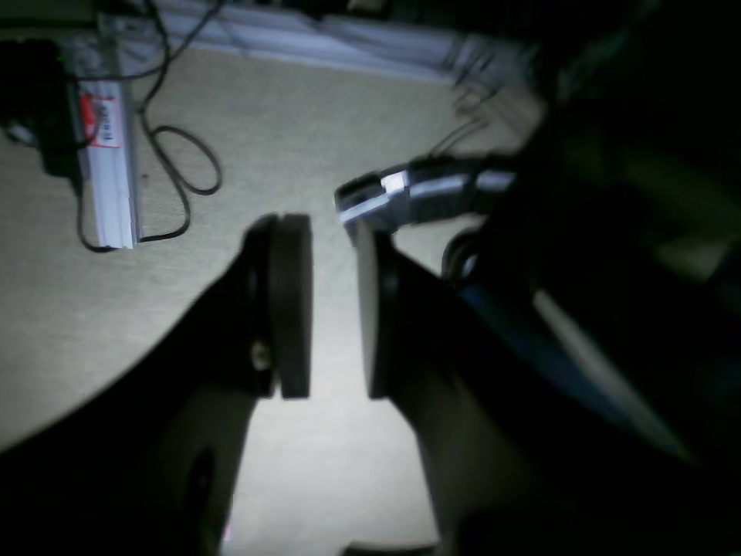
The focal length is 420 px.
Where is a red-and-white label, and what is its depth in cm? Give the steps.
Location: (100, 110)
Edges: (98, 98), (105, 146)
Size in the image = √((105 - 98)² + (146 - 98)²) = 49 px
Real size ≈ 7.5 cm
Depth = focal length × real size / size in the image = 420 × 7.5 / 49 = 64.3 cm
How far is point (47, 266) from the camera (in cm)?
87.1
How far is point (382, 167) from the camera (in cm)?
80.8
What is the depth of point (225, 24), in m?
0.646
